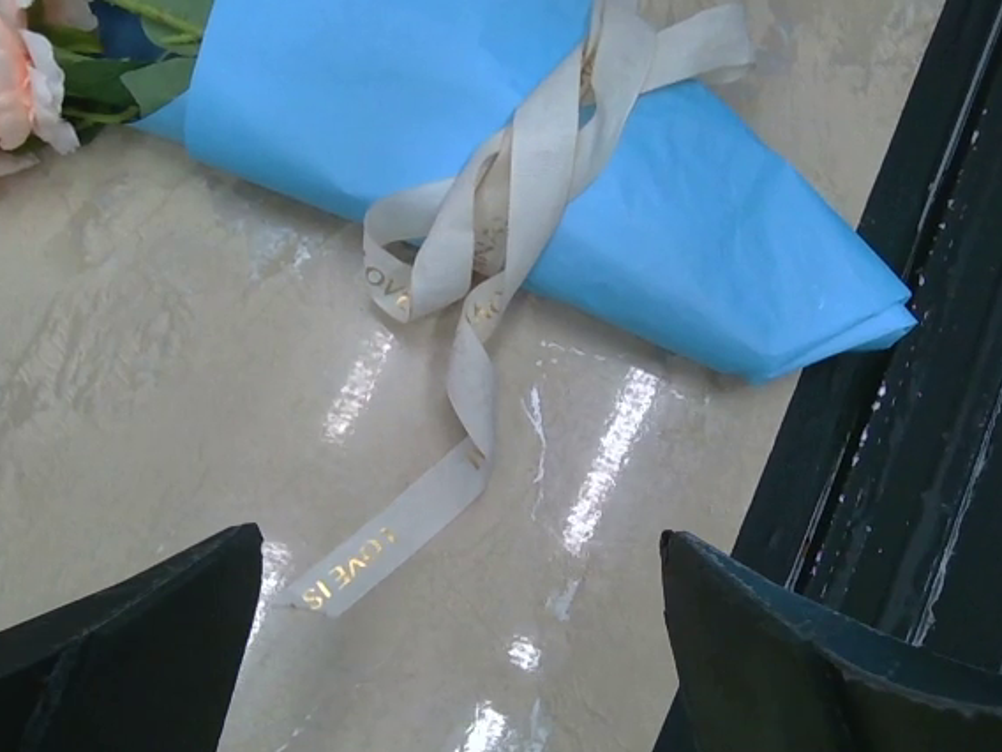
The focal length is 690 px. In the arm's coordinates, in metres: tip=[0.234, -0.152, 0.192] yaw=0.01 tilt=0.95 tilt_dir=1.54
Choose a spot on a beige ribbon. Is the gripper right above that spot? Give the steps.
Beige ribbon: at (487, 221)
Where the gripper would land: (448, 519)
Gap right in the image ≈ 0.013 m
Gap up in the image ≈ 0.122 m
Image right, in the arm's axes = (cos(yaw), sin(yaw)) = (cos(0.01), sin(0.01)) = (1.000, 0.010)
Image up, in the arm's axes = (-sin(yaw), cos(yaw)) = (-0.010, 1.000)
Move = gap right * image right + gap up * image up = 0.013 * (1.000, 0.010) + 0.122 * (-0.010, 1.000) = (0.012, 0.122) m
Target = tip + move = (0.234, -0.152) + (0.012, 0.122) = (0.246, -0.030) m
Length of the move = sqrt(0.012^2 + 0.122^2) = 0.123 m
Lined up (within 0.02 m)? 0.123 >= 0.02, so no
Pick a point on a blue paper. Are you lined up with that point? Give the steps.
Blue paper: at (702, 248)
Where the gripper would land: (448, 519)
Gap right in the image ≈ 0.108 m
Gap up in the image ≈ 0.119 m
Image right, in the arm's axes = (cos(yaw), sin(yaw)) = (cos(0.01), sin(0.01)) = (1.000, 0.010)
Image up, in the arm's axes = (-sin(yaw), cos(yaw)) = (-0.010, 1.000)
Move = gap right * image right + gap up * image up = 0.108 * (1.000, 0.010) + 0.119 * (-0.010, 1.000) = (0.107, 0.120) m
Target = tip + move = (0.234, -0.152) + (0.107, 0.120) = (0.341, -0.032) m
Length of the move = sqrt(0.107^2 + 0.120^2) = 0.161 m
Lined up (within 0.02 m)? 0.161 >= 0.02, so no
